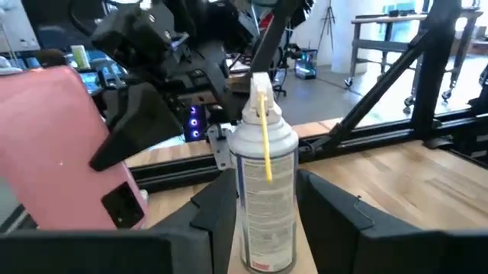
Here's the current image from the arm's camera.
[request] quick check: the pink phone left or right of the tool tip
[reply] left
[request] Quick sanity check: is the spray can near (x=267, y=221) closer than 7.7 inches to the end effector tips? Write 1 for yes and 0 for no.
[reply] 1
[request] how far ahead along the gripper direction is the thin yellow straw
Round it.
[reply] 4 inches
